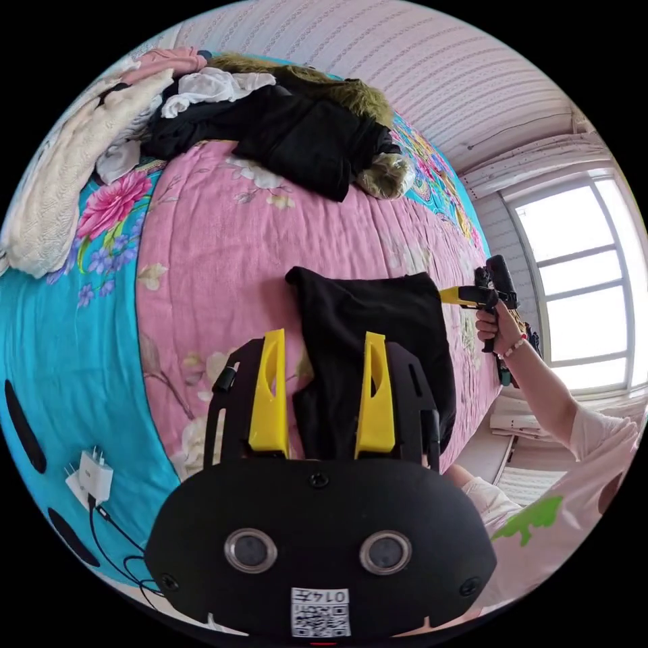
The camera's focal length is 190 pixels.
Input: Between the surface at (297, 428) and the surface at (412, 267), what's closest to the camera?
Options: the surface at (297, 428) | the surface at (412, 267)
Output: the surface at (297, 428)
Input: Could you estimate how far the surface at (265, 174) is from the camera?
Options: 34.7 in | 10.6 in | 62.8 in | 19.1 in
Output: 10.6 in
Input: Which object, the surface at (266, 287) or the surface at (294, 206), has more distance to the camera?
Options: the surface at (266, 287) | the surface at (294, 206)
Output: the surface at (294, 206)
